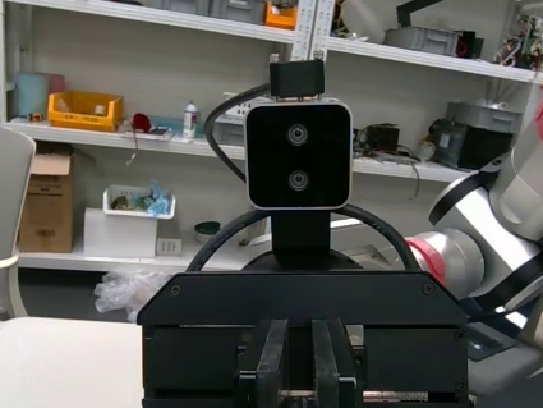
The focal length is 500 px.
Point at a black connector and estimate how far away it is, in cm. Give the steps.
Location: (308, 78)
Edges: (270, 79), (323, 79)
Size in the image = 323 - 270 = 53 px
Real size ~ 2.2 cm
Distance from the camera = focal length * real size / size in the image = 500 * 2.2 / 53 = 20.8 cm
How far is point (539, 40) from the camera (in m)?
2.67
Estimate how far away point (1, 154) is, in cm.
134.6
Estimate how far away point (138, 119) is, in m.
2.47
